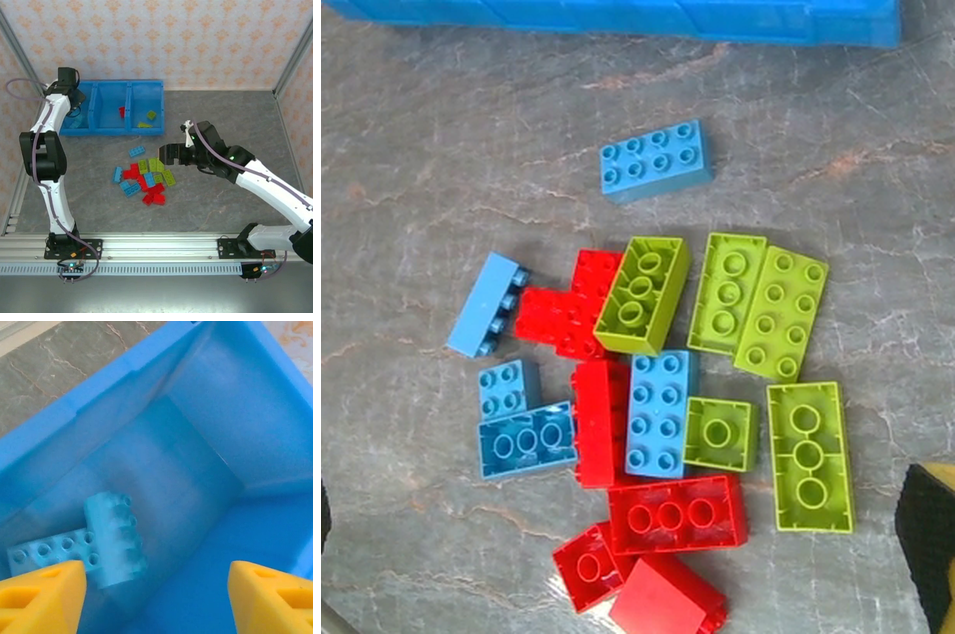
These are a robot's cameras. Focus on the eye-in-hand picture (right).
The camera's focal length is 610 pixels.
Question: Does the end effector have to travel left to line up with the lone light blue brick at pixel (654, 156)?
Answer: no

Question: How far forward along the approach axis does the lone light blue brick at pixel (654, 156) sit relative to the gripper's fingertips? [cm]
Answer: 27.3 centimetres

